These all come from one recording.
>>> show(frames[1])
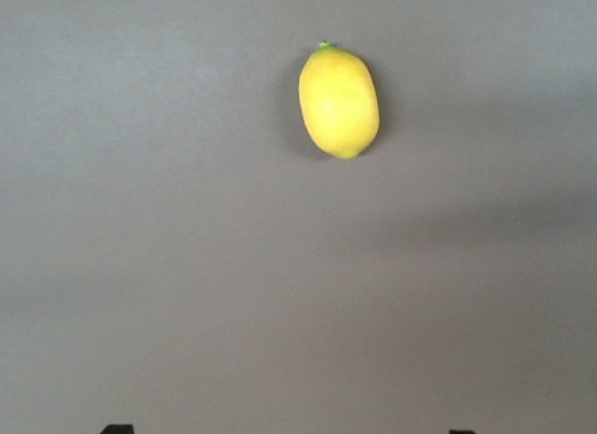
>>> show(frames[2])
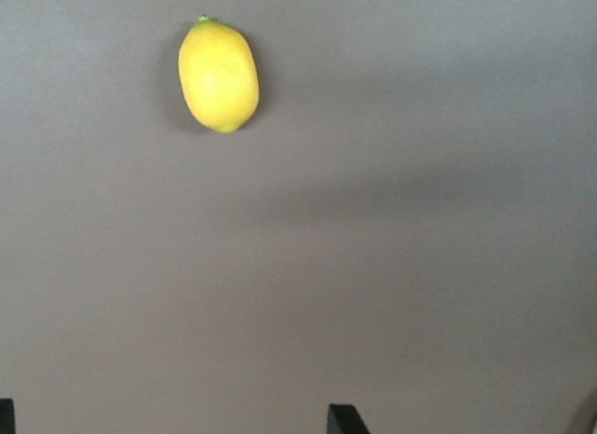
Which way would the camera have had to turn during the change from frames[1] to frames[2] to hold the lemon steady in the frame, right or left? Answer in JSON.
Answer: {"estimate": "left"}
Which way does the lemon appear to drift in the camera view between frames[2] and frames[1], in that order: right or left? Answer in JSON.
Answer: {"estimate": "right"}
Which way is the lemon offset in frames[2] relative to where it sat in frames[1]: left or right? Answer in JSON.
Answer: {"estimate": "left"}
